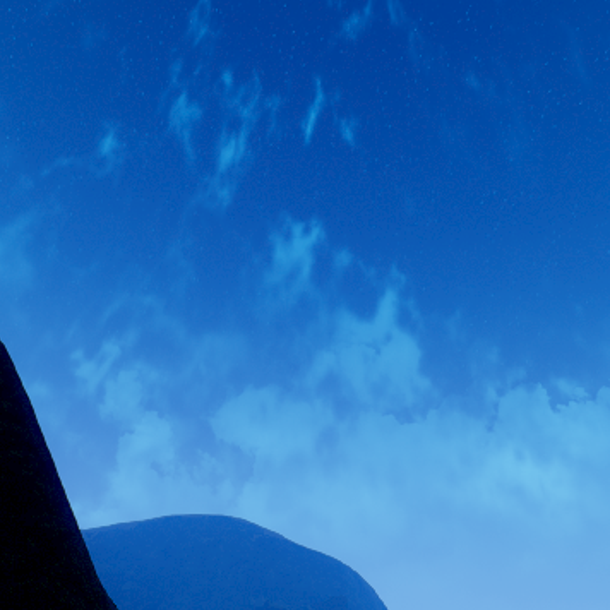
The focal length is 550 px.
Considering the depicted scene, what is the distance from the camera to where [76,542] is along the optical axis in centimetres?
934

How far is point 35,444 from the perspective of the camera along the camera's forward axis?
1022 centimetres

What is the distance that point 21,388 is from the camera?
36.7 feet

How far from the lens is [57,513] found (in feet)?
30.4

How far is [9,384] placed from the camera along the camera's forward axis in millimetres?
10844

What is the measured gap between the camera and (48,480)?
9.79 meters

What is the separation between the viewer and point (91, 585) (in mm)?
9038
